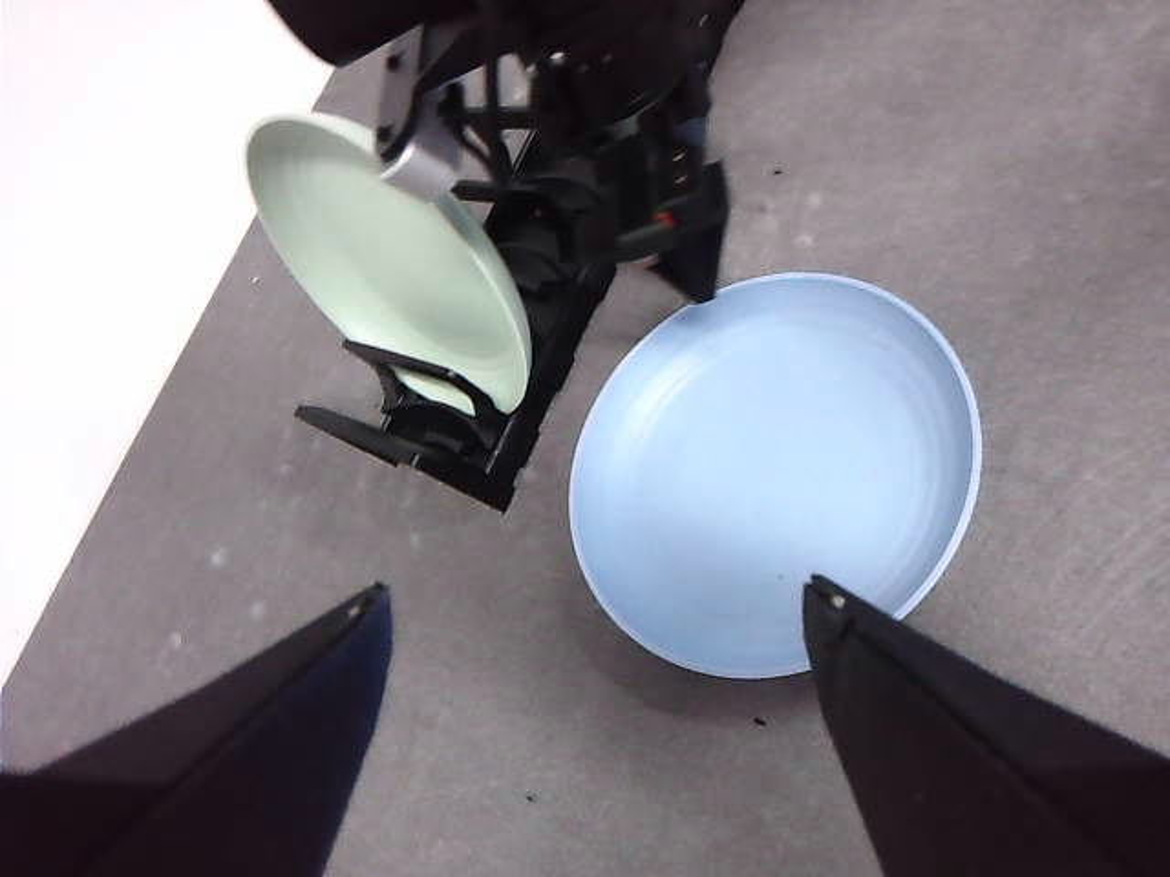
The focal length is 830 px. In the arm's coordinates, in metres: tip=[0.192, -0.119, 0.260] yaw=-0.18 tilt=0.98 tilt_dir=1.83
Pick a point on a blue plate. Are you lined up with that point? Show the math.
Blue plate: pixel (781, 437)
Going straight down, the gripper lands at: (954, 772)
Offset right in the picture ≈ -0.046 m
Offset up in the picture ≈ 0.153 m
Picture right, in the arm's axes = (cos(yaw), sin(yaw)) = (cos(-0.18), sin(-0.18)) = (0.984, -0.179)
Picture up, in the arm's axes = (-sin(yaw), cos(yaw)) = (0.179, 0.984)
Move = offset right × picture right + offset up × picture up = -0.046 × (0.984, -0.179) + 0.153 × (0.179, 0.984) = (-0.018, 0.159) m
New position = tip + move = (0.192, -0.119) + (-0.018, 0.159) = (0.174, 0.040) m
Length of the move = √((-0.018)² + 0.159²) = 0.160 m
Lined up (within 0.02 m)? 0.160 ≥ 0.02, so no
